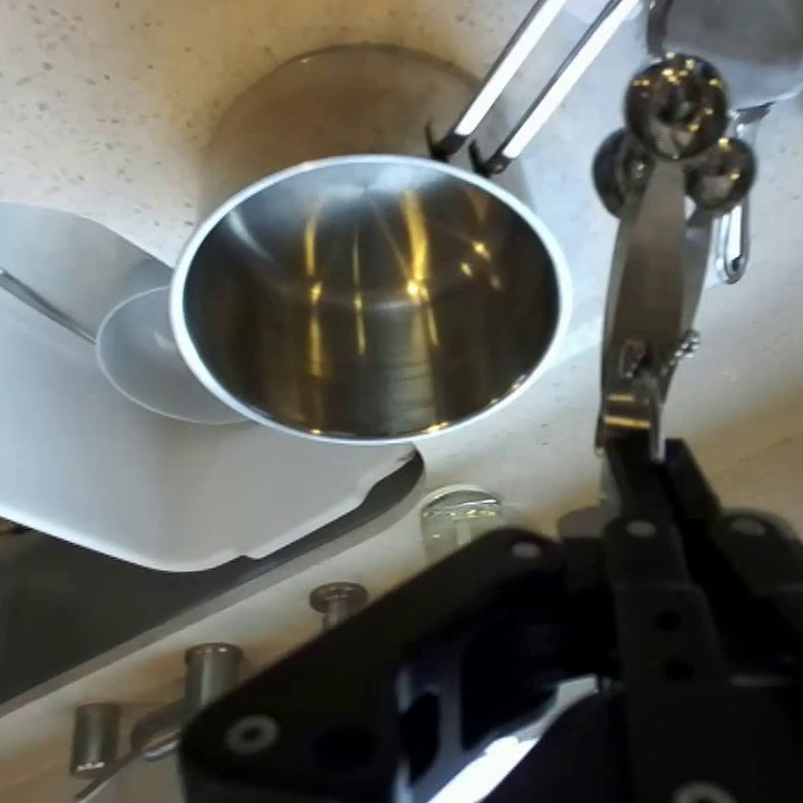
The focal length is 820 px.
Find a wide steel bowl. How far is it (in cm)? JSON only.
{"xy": [371, 280], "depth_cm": 45.3}
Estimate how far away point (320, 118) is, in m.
0.324
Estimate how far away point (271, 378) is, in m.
0.406
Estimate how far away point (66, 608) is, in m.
0.880
